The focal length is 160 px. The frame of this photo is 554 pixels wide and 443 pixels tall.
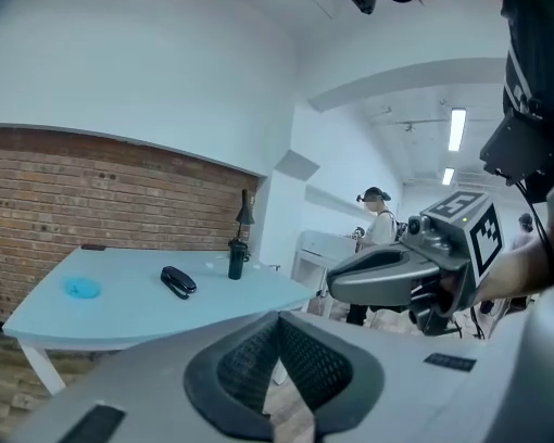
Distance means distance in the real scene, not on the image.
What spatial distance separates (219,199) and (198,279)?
0.698 meters

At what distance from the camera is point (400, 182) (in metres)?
4.390

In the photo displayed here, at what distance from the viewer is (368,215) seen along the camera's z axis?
2970 mm

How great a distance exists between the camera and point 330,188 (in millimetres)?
1919

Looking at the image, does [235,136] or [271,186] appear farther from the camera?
[271,186]

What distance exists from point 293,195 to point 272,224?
33.9 centimetres

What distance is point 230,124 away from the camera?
1073 millimetres

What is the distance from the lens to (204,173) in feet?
3.751

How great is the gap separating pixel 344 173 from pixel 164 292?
7.526ft

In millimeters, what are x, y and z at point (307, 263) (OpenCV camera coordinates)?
(398, 538, 2045)

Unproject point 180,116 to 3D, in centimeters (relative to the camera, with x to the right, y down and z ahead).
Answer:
(-60.6, -66.9, 85.6)

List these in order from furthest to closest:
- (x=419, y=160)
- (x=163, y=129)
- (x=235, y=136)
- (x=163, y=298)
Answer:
(x=419, y=160) → (x=235, y=136) → (x=163, y=129) → (x=163, y=298)

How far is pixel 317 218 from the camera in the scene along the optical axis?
2093 millimetres

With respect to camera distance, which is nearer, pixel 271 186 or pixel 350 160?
pixel 271 186

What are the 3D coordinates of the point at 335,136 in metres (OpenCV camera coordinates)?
(0.738, -1.094, 1.907)

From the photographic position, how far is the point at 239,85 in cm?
104.9

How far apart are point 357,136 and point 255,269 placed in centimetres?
253.3

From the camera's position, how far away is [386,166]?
10.831 ft

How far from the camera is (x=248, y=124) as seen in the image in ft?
3.798

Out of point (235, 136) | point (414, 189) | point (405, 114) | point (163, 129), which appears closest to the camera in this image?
point (163, 129)

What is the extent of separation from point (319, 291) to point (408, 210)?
4.523 meters

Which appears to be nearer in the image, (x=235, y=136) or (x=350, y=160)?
(x=235, y=136)

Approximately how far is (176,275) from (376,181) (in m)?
3.501
